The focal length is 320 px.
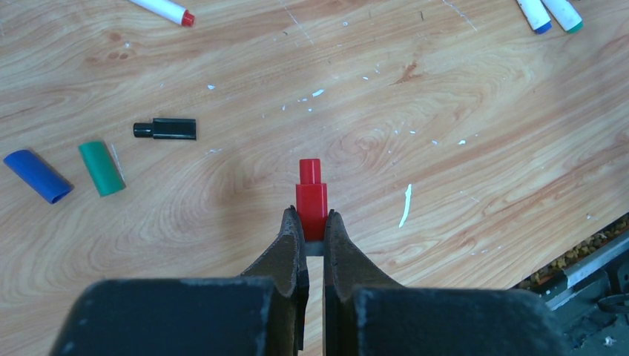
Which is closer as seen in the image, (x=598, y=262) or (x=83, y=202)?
(x=83, y=202)

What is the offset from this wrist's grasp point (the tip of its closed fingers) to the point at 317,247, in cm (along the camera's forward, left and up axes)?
(-5.0, 0.0, -0.3)

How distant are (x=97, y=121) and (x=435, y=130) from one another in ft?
0.752

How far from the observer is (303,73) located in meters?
0.218

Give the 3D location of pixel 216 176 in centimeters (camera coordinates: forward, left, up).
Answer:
(20.3, 6.6, 0.3)

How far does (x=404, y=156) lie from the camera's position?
0.797 ft

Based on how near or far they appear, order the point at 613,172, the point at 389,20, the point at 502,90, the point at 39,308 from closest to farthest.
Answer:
1. the point at 39,308
2. the point at 389,20
3. the point at 502,90
4. the point at 613,172

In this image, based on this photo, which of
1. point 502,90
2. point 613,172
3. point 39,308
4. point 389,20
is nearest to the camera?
point 39,308

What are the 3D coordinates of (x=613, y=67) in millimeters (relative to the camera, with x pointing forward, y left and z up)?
(309, -285, 111)

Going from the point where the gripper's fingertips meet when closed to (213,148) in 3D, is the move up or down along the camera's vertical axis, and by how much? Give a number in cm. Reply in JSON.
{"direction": "up", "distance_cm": 3.8}

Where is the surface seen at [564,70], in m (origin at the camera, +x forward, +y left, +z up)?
(0.290, -0.223, 0.102)

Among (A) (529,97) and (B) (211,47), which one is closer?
(B) (211,47)

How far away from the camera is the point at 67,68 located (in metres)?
0.178

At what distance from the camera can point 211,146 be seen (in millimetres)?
202

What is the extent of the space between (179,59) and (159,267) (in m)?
0.128

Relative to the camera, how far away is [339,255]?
3.66 inches

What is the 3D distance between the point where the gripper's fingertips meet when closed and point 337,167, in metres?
0.083

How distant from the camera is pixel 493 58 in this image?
0.265 metres

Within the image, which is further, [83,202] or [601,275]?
[601,275]

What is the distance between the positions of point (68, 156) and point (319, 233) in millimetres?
158

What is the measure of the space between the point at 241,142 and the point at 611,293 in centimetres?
38.4

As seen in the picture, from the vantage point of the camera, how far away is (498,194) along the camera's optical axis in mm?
271

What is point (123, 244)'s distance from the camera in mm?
189

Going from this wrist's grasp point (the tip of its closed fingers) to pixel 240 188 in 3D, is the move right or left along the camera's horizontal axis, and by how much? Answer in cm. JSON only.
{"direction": "left", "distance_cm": 5.0}

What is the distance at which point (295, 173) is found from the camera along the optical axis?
0.218 metres

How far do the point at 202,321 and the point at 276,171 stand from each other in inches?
7.27

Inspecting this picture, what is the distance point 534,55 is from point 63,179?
1.197 ft
